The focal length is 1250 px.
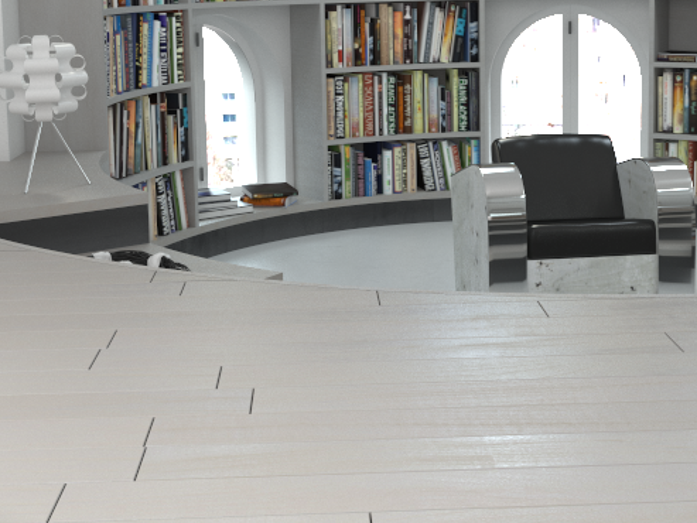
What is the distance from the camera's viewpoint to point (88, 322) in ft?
8.72

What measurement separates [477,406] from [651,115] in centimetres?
503

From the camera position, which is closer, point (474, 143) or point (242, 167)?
point (474, 143)

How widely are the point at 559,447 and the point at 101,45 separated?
145 inches

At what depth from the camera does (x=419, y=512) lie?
5.64 ft

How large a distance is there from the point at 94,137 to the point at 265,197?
160 cm

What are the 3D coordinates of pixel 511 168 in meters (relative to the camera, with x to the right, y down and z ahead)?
(0.63, -0.36, 4.83)

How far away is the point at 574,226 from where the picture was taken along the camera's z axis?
4.81 metres

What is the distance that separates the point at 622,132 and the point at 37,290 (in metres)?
30.3

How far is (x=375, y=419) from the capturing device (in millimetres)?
2064

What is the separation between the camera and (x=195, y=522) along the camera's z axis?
170 centimetres

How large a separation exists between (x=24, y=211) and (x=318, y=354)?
6.11 ft

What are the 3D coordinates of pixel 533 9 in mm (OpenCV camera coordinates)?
(1085, -1472, 7213)

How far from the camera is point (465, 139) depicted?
731 centimetres

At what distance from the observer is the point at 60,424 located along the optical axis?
6.80 feet

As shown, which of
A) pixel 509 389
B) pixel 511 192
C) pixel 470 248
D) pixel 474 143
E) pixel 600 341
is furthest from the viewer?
pixel 474 143

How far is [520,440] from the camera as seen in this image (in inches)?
77.2

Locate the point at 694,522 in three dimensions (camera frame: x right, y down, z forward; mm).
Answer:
(450, 336, 1671)

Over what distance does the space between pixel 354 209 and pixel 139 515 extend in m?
5.28

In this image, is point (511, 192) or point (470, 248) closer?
point (511, 192)

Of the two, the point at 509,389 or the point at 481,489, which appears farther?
the point at 509,389

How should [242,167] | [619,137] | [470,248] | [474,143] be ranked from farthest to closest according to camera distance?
[619,137] > [242,167] > [474,143] > [470,248]

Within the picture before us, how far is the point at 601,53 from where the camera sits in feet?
104
